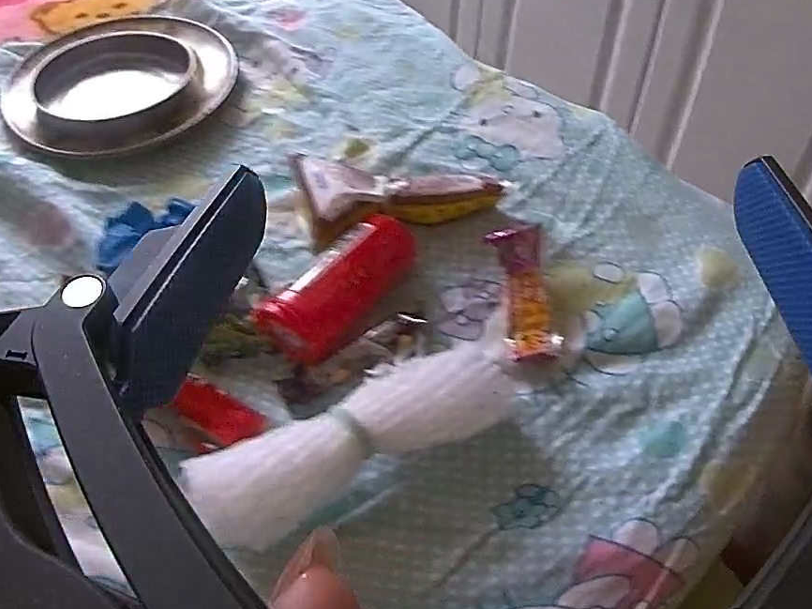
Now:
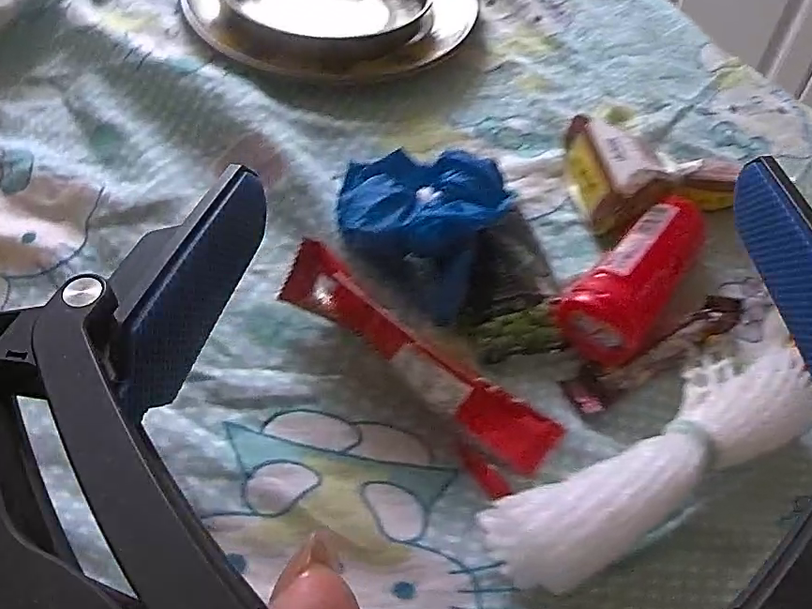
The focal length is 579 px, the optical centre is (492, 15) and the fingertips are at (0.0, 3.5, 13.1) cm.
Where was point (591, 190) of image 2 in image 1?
[307, 218]
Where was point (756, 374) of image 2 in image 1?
[418, 370]
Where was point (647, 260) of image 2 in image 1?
[328, 274]
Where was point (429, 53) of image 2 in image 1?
[189, 118]
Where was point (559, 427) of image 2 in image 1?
[262, 416]
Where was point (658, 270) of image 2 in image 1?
[341, 282]
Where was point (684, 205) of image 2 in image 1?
[384, 222]
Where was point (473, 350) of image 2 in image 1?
[197, 356]
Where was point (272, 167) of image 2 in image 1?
[62, 228]
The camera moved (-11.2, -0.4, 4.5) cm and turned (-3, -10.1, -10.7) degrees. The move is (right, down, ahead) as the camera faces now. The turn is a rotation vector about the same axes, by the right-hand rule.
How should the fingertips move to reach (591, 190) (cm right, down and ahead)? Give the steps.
In image 1: (307, 218)
Lens distortion: too large to triangulate
Depth by eye ≈ 26.5 cm
Right of the camera ≈ 4.7 cm
Down from the camera ≈ 8.3 cm
Offset = (right, down, depth) - fingertips = (4.7, 8.3, 26.5) - (0.0, 3.5, 13.1) = (4.7, 4.8, 13.4) cm
Would closing now pinch that exact spot? no
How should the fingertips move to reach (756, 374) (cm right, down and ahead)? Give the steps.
In image 1: (418, 370)
Lens distortion: too large to triangulate
Depth by eye ≈ 16.0 cm
Right of the camera ≈ 9.4 cm
Down from the camera ≈ 12.7 cm
Offset = (right, down, depth) - fingertips = (9.4, 12.7, 16.0) - (0.0, 3.5, 13.1) = (9.4, 9.2, 2.9) cm
Would closing now pinch that exact spot? no
